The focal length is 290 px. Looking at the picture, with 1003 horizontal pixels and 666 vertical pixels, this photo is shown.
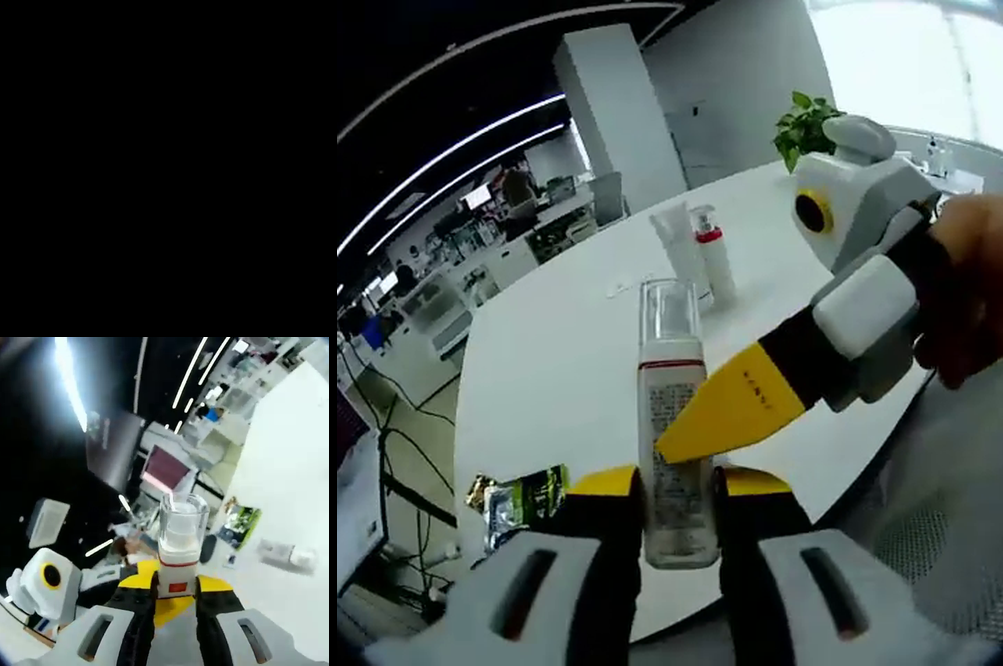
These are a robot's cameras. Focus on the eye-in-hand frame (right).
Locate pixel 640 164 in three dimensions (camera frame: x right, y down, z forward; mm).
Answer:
(-316, -1713, 2624)

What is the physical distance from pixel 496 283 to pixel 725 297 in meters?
2.264

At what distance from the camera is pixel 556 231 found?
255.0 cm

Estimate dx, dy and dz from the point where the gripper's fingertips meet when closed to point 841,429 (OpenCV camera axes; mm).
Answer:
(178, 51, 135)

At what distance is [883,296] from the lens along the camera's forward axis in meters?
0.068

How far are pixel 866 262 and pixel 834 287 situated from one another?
1.4 cm

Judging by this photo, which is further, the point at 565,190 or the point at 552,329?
the point at 565,190

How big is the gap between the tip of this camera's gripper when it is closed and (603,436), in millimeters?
263

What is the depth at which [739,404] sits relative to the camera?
0.268 ft

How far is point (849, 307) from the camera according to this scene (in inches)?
2.87

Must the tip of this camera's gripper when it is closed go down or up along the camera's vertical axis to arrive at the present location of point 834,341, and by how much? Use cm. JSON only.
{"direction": "up", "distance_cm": 4.8}

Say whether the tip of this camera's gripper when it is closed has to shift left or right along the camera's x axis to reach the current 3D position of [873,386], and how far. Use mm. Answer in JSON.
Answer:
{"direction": "right", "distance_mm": 66}

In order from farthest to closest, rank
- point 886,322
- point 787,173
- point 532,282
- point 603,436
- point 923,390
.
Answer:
point 787,173
point 532,282
point 603,436
point 923,390
point 886,322

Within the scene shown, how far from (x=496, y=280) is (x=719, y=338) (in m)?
2.265

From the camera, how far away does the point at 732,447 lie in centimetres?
8.1

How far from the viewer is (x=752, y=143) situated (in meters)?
2.402

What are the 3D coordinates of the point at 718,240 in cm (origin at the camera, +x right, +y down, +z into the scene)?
(7.1, -13.9, 42.1)

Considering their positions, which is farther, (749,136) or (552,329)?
(749,136)

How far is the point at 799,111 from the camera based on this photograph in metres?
0.787

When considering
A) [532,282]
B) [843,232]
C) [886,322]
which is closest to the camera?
[886,322]

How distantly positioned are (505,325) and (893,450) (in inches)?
35.09

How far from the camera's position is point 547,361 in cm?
53.2

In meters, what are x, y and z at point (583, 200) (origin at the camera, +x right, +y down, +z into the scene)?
(-0.815, -1.230, 2.451)

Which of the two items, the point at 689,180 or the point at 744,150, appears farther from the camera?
the point at 689,180

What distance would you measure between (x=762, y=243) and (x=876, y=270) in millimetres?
602

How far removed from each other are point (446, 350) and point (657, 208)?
1.624 meters

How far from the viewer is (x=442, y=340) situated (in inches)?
59.55
